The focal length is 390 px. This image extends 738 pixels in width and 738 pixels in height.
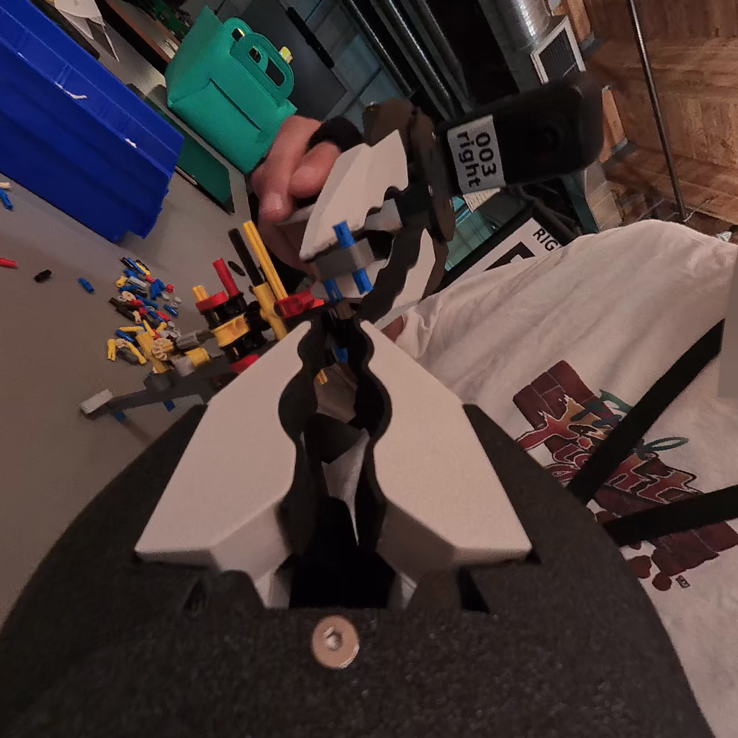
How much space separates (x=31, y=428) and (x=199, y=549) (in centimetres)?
22.8

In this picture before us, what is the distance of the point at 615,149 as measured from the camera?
471.5 cm

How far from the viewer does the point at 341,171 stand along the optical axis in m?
0.158

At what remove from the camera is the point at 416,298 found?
19.9 centimetres

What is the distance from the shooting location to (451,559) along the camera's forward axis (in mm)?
65

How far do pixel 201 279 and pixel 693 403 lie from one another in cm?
52.1

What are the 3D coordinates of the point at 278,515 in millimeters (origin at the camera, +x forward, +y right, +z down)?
(69, -17, 26)

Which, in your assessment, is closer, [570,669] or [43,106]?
[570,669]

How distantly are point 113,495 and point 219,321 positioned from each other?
4.03 inches

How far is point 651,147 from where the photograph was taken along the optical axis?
4382 millimetres

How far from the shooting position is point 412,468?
3.15 inches

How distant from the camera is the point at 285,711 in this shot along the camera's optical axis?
0.043 m

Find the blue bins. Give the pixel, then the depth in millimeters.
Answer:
(0, 80), 299 millimeters

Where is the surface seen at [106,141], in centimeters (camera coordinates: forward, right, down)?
(34.3, -24.3, -20.9)

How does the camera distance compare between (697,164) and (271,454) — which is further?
(697,164)

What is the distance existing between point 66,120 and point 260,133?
1.014m

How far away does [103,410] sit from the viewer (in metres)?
0.259
